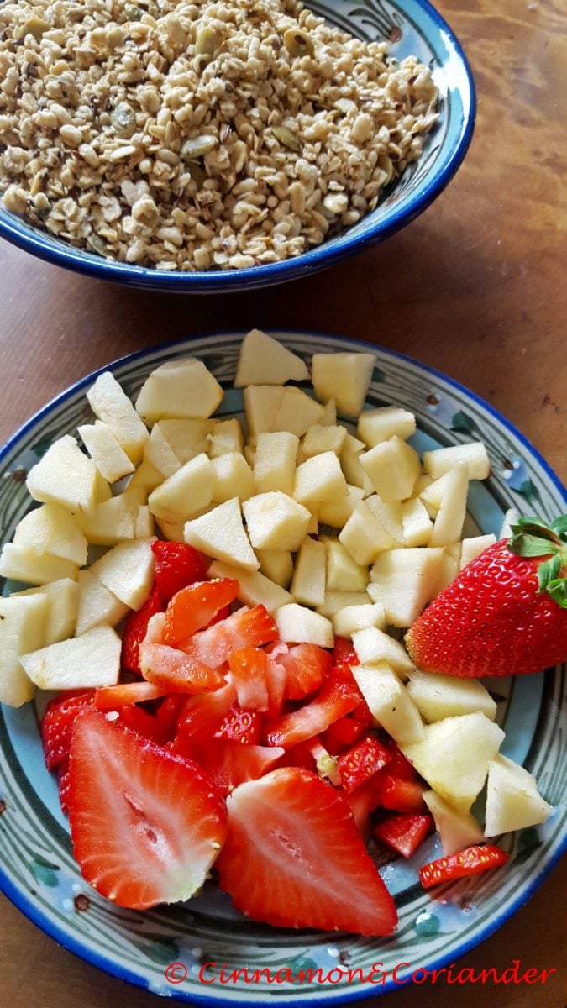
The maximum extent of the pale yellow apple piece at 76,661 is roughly 0.025 m.
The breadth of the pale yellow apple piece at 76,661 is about 0.014 m.
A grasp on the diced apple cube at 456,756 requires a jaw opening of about 0.023 m.
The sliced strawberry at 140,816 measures 0.038 m across.
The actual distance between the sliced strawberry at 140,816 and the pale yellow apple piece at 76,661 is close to 0.045 m.
